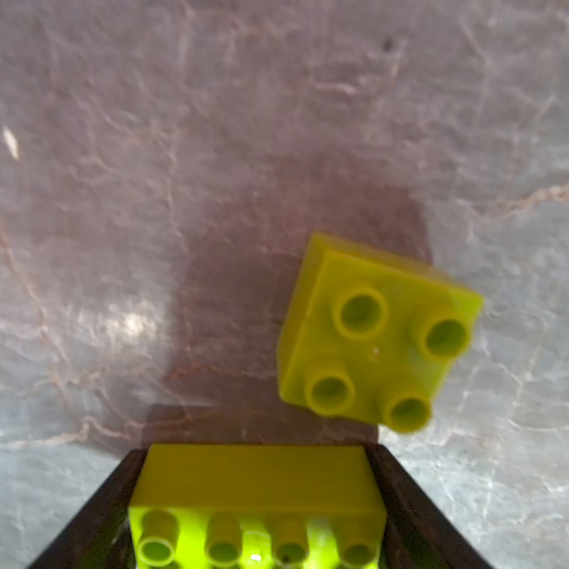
Q: Depth reading at the lime oblong brick at <256, 498> (centimeters)? Round it. Leave out the unit.
A: 8
